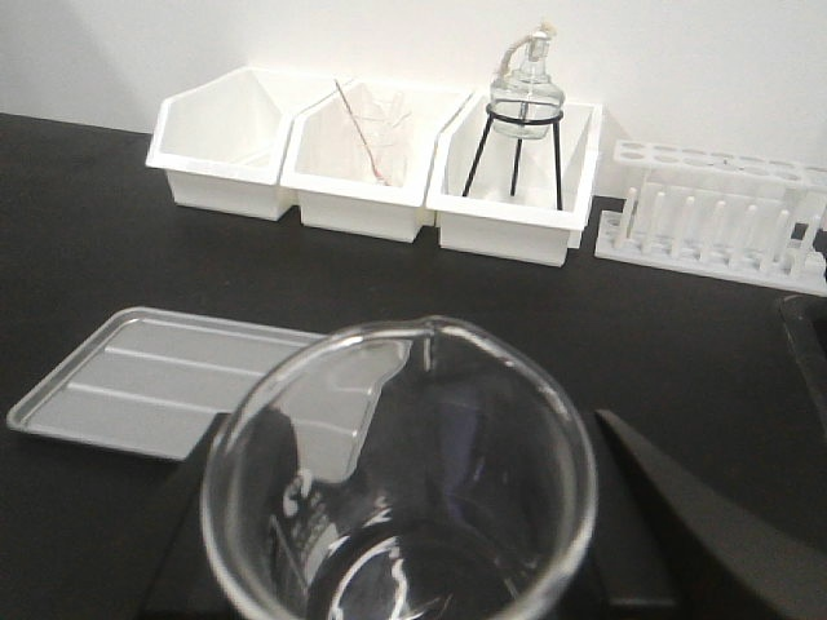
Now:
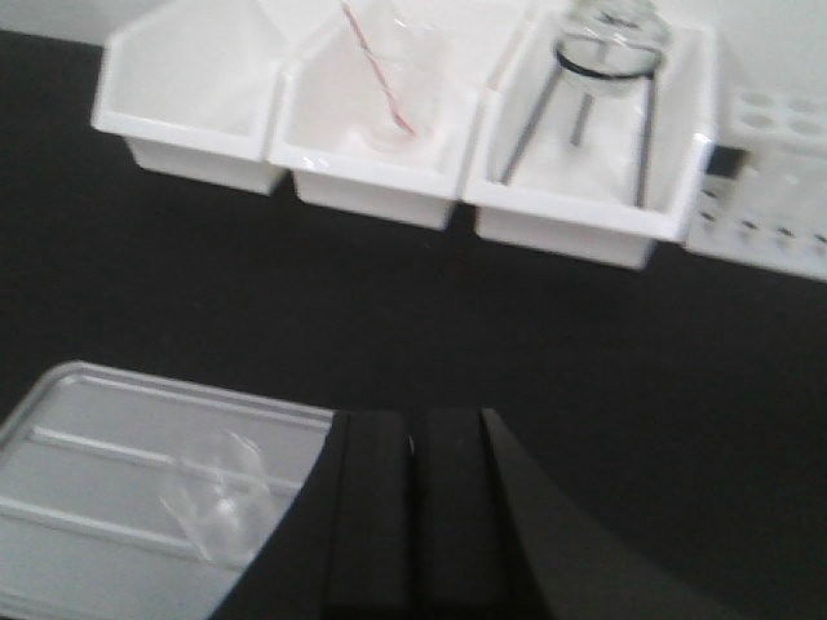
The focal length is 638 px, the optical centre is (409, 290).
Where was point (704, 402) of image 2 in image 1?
[604, 337]
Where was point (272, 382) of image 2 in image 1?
[283, 325]
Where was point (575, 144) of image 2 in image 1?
[513, 194]
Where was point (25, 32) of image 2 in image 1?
[73, 120]
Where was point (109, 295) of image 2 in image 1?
[155, 275]
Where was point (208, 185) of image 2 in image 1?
[229, 213]
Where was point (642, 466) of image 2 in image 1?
[558, 371]
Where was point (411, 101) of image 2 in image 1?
[387, 158]
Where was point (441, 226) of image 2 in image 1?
[411, 239]
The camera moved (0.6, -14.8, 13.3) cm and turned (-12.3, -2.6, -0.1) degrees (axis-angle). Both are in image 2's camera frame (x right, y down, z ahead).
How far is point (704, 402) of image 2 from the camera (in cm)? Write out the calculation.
Match in image 1: (604, 337)
Lens distortion: small
With the camera's turn undone = (604, 337) rotated by (12.3, 2.6, 0.1) degrees = (638, 199)
Parallax in y = 199 − 402 = -203 px
Pixels from centre = 199 − 290 = -91 px
Depth = (focal length × move down − pixels from centre × move ahead) / parallax = (638 × (-14.8) − (-91) × 13.3) / (-203) = (-9442.4 − (-1210.3)) / (-203) = -8232.1 / (-203) = 40.6 cm
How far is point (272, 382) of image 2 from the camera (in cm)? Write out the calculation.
Match in image 1: (283, 325)
Lens distortion: small
With the camera's turn undone = (283, 325) rotated by (12.3, 2.6, 0.1) degrees = (312, 187)
Parallax in y = 187 − 382 = -195 px
Pixels from centre = 187 − 290 = -103 px
Depth = (focal length × move down − pixels from centre × move ahead) / parallax = (638 × (-14.8) − (-103) × 13.3) / (-195) = (-9442.4 − (-1369.9)) / (-195) = -8072.5 / (-195) = 41.4 cm
